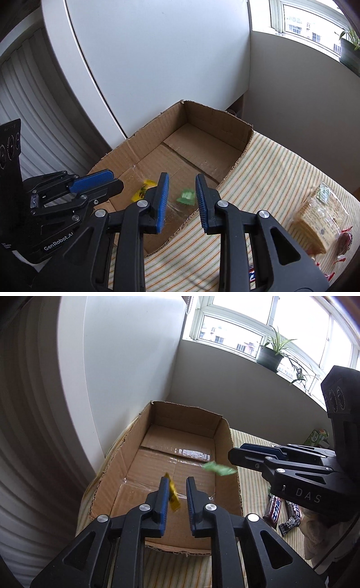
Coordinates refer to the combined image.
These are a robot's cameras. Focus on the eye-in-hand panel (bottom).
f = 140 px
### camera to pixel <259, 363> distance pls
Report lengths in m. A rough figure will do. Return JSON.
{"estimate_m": 0.56}

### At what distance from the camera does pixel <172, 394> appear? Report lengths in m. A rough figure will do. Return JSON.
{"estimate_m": 0.75}

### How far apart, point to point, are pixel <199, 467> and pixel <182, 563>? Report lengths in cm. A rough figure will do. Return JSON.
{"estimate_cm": 17}

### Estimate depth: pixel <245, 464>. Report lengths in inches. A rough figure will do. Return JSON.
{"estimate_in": 5}

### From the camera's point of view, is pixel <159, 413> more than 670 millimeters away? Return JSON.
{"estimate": false}

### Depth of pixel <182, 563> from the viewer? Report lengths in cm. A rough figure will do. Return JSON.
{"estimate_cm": 13}

